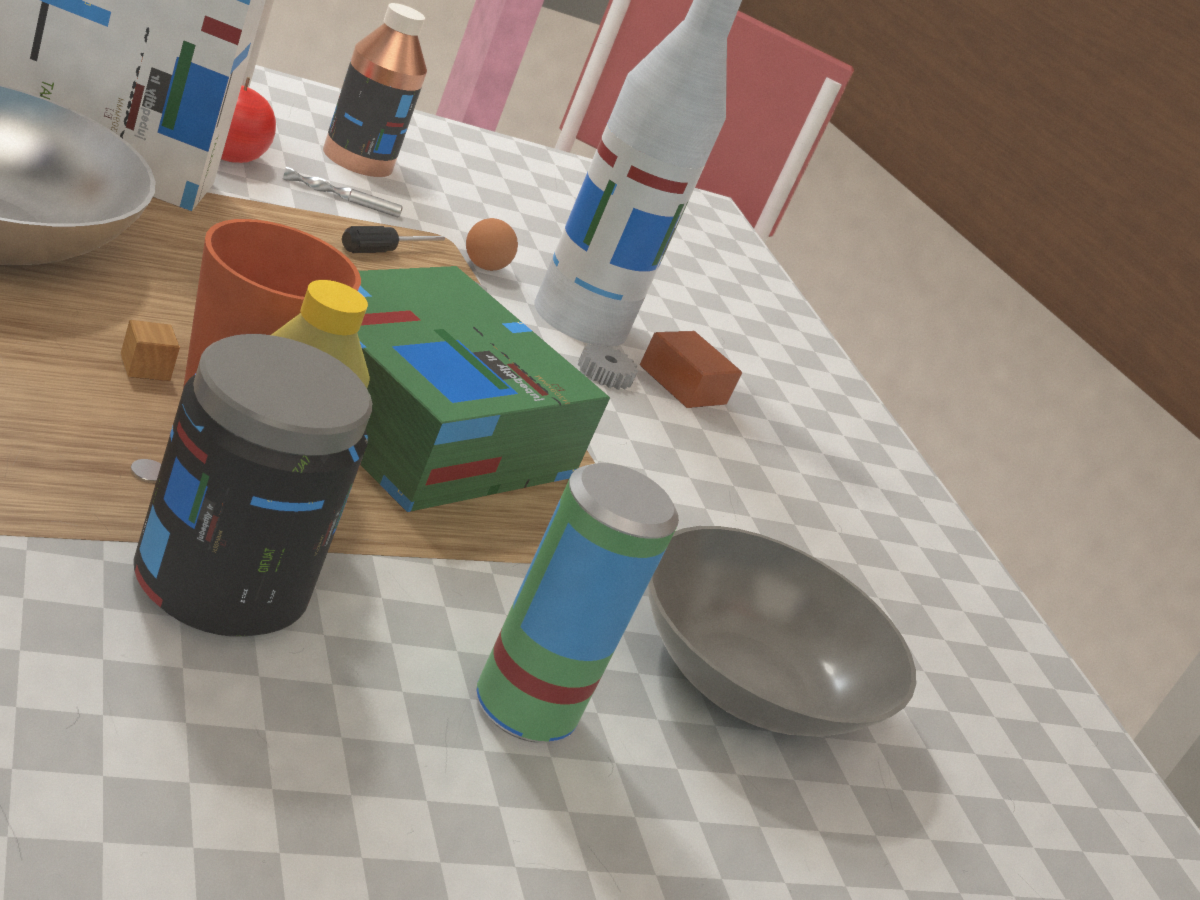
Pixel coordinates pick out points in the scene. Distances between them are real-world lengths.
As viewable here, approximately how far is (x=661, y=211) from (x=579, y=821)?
514 mm

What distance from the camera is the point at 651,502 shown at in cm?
67.5

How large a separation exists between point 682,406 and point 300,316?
410 millimetres

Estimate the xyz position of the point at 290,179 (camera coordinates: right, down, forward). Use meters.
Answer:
(-0.237, -0.207, 1.153)

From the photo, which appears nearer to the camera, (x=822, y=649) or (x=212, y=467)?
(x=212, y=467)

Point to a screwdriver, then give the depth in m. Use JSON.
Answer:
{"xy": [377, 239], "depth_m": 1.092}

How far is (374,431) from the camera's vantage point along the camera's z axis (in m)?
0.848

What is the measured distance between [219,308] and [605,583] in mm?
261

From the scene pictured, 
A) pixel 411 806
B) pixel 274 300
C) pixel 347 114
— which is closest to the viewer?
pixel 411 806

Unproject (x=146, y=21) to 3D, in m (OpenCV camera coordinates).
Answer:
(-0.296, -0.280, 0.983)

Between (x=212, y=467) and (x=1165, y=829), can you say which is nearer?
(x=212, y=467)

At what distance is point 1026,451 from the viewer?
3705 mm

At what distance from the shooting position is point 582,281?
1.095m

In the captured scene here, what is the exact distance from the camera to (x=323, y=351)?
2.391 ft

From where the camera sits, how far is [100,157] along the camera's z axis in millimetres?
971

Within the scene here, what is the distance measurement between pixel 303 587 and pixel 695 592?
248 mm

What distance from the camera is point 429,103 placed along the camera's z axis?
4.160 metres

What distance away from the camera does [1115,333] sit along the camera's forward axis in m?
4.559
